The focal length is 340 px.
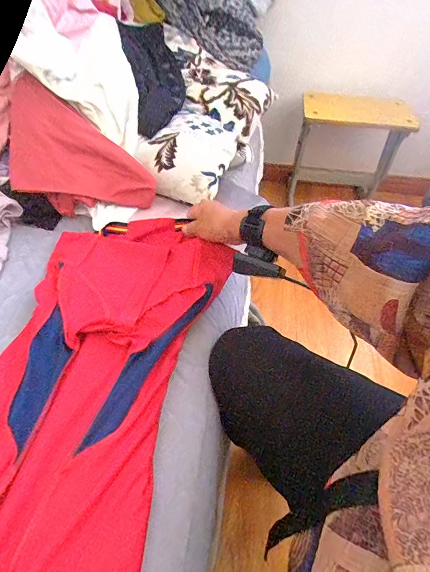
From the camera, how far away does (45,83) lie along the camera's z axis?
0.57m

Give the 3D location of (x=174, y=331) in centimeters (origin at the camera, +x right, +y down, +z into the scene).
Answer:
(-5.1, 5.7, 42.3)

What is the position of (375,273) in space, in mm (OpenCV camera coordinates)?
(130, -10, 279)

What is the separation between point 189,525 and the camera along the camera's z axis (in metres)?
0.33

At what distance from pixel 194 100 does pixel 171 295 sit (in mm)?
539

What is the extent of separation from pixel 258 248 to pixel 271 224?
52 mm

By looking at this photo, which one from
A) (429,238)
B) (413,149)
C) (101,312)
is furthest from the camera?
(413,149)

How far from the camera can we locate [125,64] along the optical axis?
695 mm

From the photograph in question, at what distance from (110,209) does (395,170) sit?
132.8 cm

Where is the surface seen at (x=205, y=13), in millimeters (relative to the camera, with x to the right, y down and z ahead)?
(-25, -675, 842)

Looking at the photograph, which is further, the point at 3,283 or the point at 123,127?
the point at 123,127

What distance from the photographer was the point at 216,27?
0.85 meters

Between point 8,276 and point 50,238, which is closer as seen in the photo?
point 8,276

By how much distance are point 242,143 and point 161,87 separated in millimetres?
209

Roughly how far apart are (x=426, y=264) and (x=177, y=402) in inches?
11.38

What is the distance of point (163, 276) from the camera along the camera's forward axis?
0.48 meters

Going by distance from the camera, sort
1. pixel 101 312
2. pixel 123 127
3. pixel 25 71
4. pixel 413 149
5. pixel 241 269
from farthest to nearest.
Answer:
pixel 413 149
pixel 123 127
pixel 25 71
pixel 241 269
pixel 101 312

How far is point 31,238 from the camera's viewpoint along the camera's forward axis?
575 millimetres

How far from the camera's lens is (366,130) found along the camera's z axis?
1155mm

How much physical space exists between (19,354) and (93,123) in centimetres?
42.7

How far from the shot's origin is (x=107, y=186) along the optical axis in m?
0.59

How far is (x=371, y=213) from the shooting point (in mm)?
306

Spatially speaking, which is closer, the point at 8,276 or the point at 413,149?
the point at 8,276
